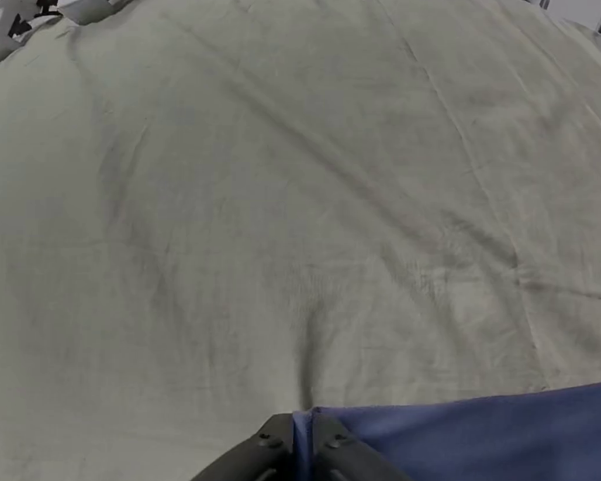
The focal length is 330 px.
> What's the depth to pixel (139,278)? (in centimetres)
14.0 centimetres
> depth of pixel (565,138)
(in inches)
8.6 inches
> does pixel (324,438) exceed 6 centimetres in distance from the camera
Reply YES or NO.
YES
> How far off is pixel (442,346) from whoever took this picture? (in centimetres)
12.5 centimetres
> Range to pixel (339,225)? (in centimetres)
15.7 centimetres
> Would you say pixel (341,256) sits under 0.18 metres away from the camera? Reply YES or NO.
YES
